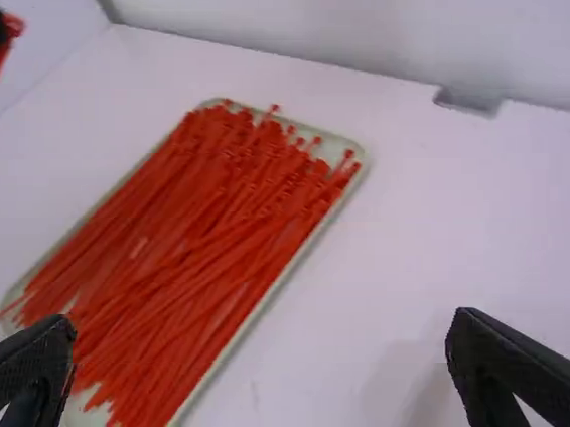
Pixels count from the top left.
- Distance the end effector must still advance to draw level with the tray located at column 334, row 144?
- About 34.6 cm.
- Where is the tray left-right relative to the gripper fingers, and how far?
- 8.1 cm to the right.
- For alignment with the small grey bracket, what lateral step should the arm take?
- 23.7 cm to the right.
- how far do the fingers have to go forward to get to the small grey bracket
- About 35.2 cm.
